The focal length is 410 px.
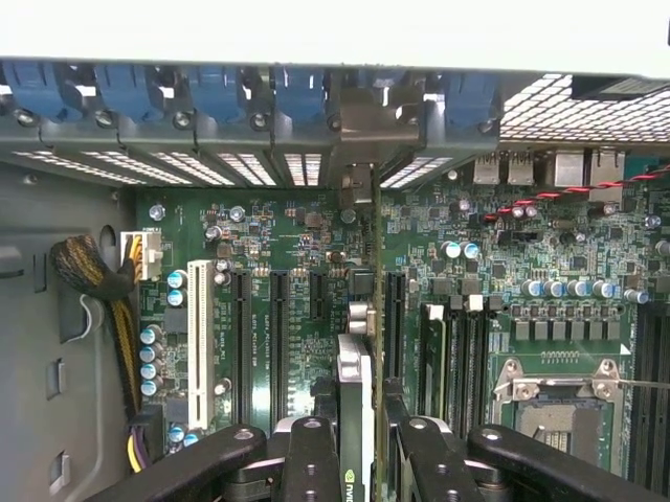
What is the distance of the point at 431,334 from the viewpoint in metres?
0.21

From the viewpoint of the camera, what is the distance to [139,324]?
218 mm

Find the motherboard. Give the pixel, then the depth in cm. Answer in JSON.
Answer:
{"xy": [304, 251], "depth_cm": 22.1}

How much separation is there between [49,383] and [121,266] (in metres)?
0.05

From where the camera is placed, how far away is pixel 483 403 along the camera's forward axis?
0.23 meters

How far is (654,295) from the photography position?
9.06 inches

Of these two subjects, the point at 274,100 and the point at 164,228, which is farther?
the point at 164,228

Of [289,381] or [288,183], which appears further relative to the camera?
[289,381]

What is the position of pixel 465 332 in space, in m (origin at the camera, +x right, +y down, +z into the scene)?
(0.072, 0.042, 0.225)

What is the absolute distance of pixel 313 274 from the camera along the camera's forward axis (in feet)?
0.72

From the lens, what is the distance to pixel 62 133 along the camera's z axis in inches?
4.23

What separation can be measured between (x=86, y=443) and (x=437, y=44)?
21.0 cm

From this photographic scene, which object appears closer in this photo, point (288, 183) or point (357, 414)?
point (357, 414)

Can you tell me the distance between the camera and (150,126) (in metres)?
0.11

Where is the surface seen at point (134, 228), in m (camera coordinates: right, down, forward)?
(-0.106, -0.015, 0.219)

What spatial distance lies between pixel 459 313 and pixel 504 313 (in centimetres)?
2.9

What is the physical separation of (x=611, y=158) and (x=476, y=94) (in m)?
0.14

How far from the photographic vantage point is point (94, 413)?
189 mm

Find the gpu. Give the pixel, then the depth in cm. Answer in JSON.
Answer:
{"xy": [354, 417], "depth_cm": 14.5}
